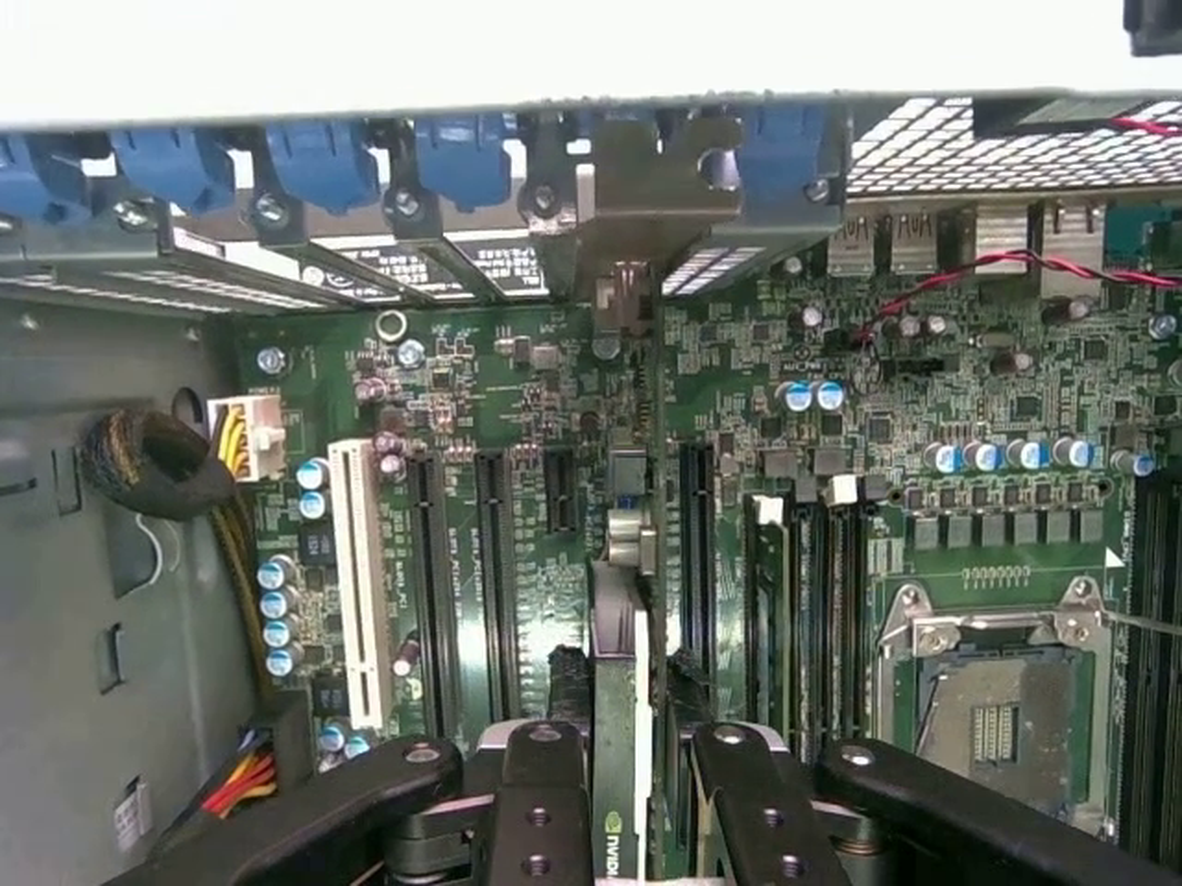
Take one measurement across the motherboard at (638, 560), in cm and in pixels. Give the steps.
Actual span ≈ 27.4 cm
Edges: (261, 592), (1135, 518)
Span in the image = √((1135 - 261)² + (592 - 518)²) = 877 px
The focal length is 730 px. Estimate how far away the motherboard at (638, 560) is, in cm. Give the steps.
Distance from the camera = focal length · actual span / span in the image = 730 · 27.4 / 877 = 22.8 cm
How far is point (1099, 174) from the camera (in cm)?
16.7
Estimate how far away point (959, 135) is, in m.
0.134
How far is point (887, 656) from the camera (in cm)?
22.9
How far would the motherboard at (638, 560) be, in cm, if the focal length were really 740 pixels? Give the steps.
Distance from the camera = focal length · actual span / span in the image = 740 · 27.4 / 877 = 23.1 cm
